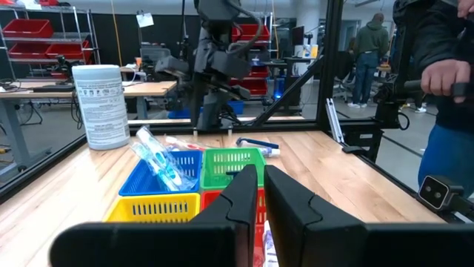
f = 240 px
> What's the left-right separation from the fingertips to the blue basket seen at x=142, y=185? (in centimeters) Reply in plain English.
Approximately 17.1 cm to the left.
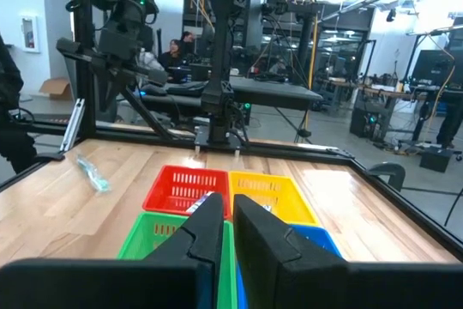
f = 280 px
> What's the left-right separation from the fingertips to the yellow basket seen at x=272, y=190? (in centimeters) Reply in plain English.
Approximately 10.4 cm to the right.
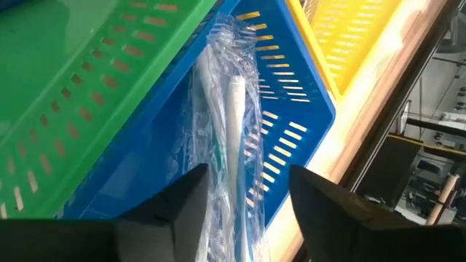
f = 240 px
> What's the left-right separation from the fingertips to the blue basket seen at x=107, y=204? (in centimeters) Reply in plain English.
Approximately 8.2 cm to the left.
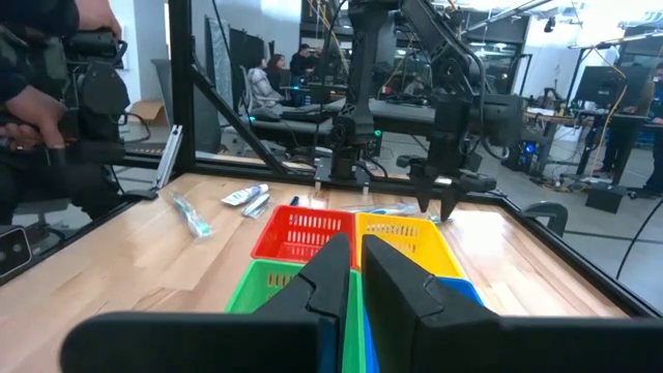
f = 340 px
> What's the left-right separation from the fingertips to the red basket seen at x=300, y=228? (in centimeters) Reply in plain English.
Approximately 5.4 cm to the left.
